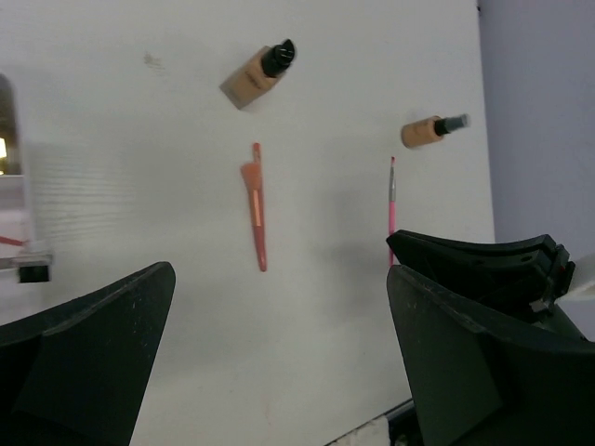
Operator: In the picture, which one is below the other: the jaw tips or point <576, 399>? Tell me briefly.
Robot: In the picture, point <576, 399> is below the jaw tips.
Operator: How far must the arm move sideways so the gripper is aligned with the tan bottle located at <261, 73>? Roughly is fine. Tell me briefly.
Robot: Around 25 mm left.
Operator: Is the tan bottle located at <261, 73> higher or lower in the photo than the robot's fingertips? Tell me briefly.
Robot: In the photo, the tan bottle located at <261, 73> appears higher than the robot's fingertips.
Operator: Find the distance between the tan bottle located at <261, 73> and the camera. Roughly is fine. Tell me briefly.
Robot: Looks like 327 mm.
